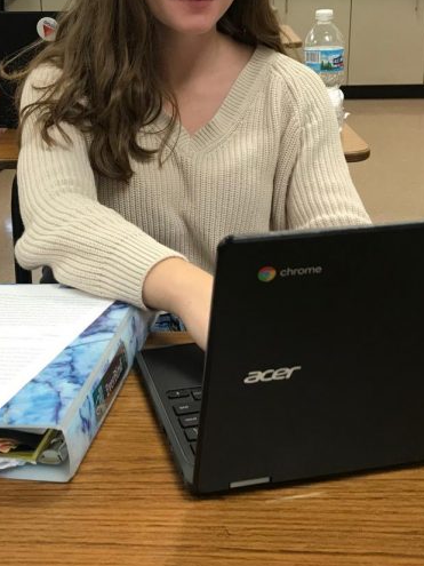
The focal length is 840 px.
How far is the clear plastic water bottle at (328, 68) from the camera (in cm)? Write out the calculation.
Edge pixels: (319, 9), (340, 127)
Real size ≈ 34.0 cm
Apparent size = √((340 − 319)² + (127 − 9)²) = 120 px
Depth = focal length × real size ÷ apparent size = 840 × 34.0 ÷ 120 = 238.0 cm
